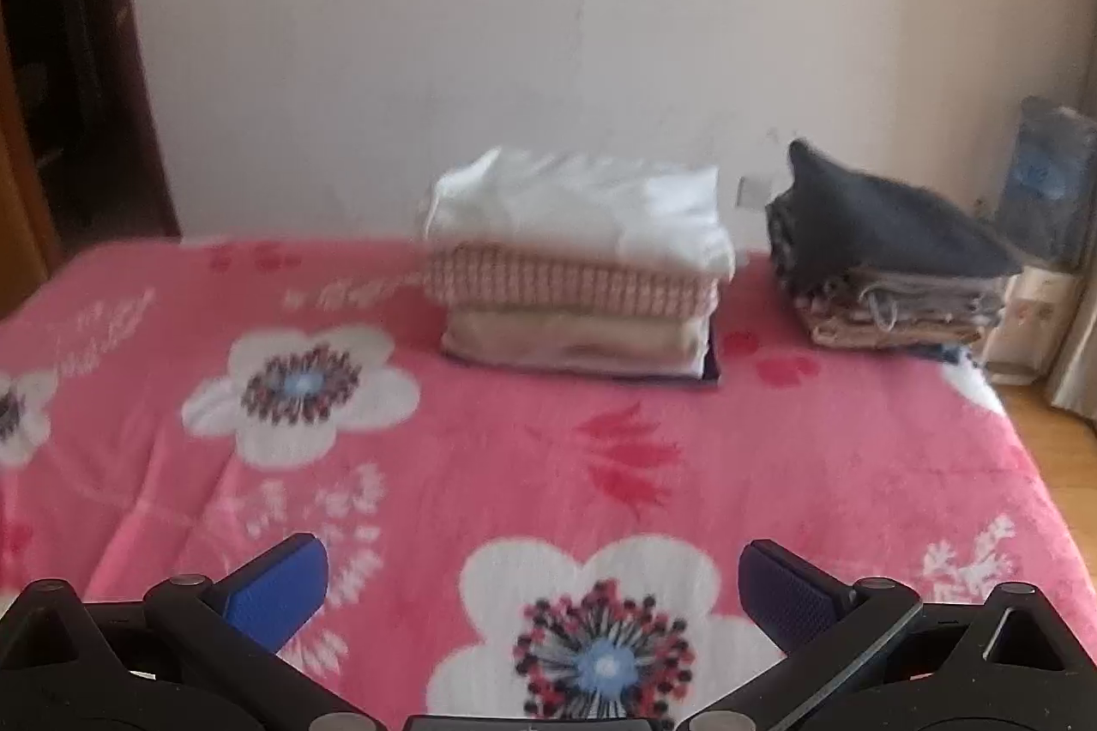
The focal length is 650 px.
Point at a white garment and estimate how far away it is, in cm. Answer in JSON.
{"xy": [580, 208], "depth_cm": 56.2}
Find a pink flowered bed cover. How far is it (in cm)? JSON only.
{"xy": [532, 541], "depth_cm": 48.8}
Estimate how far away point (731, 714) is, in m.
0.063
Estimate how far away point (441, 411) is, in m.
0.601
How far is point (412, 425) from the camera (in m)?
0.586
